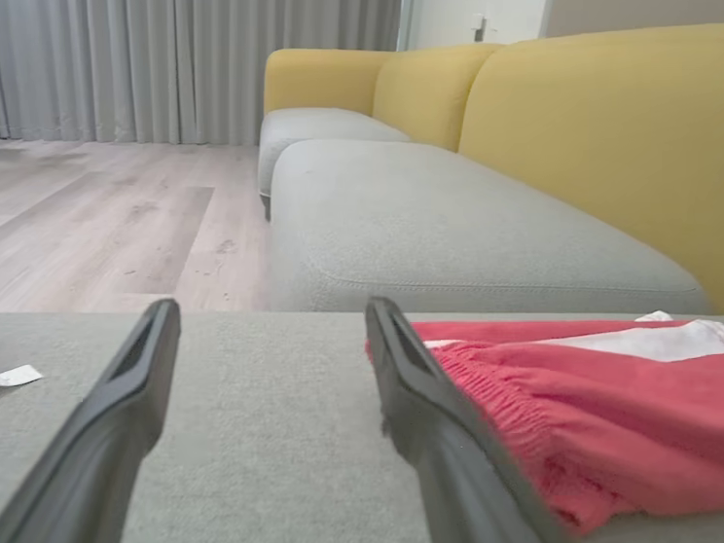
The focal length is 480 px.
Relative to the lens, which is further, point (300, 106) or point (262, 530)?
point (300, 106)

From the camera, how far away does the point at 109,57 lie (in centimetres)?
309.7

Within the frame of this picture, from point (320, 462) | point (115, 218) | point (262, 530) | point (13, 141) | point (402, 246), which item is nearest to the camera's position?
point (262, 530)

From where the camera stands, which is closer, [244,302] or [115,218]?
[244,302]

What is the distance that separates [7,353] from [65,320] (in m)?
0.060

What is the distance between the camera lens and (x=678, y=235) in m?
0.822

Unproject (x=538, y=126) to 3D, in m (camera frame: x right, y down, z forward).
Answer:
(0.411, -0.343, 1.218)

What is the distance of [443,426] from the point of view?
0.077 metres

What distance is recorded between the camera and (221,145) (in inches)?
133.95

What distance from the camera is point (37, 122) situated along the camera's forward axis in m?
3.114

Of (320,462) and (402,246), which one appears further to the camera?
(402,246)

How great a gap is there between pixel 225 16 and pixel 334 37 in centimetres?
78.2

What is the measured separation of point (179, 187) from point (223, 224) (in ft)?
2.012

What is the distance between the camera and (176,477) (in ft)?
0.733

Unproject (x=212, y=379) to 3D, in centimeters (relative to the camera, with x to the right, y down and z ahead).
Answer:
(-9.8, 7.2, 30.2)

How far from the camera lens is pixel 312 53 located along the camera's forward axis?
270.7 cm

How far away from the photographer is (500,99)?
142.2 centimetres

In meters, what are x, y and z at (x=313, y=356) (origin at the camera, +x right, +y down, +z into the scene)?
(-0.035, 0.062, 0.342)

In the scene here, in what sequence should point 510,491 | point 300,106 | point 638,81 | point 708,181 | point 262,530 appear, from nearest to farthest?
point 510,491 < point 262,530 < point 708,181 < point 638,81 < point 300,106

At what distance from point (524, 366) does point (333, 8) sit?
3.620 metres

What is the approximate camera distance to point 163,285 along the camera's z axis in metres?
1.252

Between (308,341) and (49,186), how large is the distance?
2.272 m

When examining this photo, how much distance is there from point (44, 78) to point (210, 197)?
211.5cm
